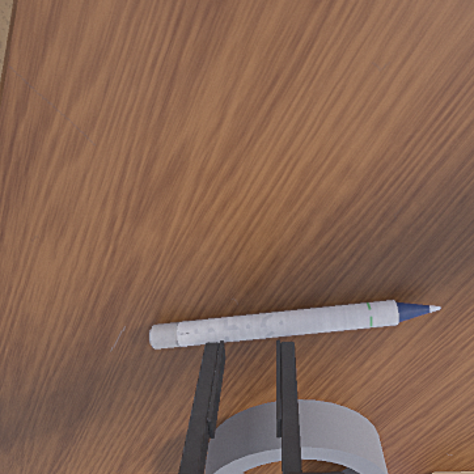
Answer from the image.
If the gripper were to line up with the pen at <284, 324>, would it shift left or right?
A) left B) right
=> B
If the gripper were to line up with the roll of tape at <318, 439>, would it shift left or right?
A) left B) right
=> B
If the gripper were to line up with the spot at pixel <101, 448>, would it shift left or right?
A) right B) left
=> B
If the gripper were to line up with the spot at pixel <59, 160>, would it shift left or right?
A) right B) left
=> B
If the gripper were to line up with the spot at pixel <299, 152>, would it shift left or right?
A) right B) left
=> A
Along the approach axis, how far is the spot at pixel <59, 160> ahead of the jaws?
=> 0.3 in
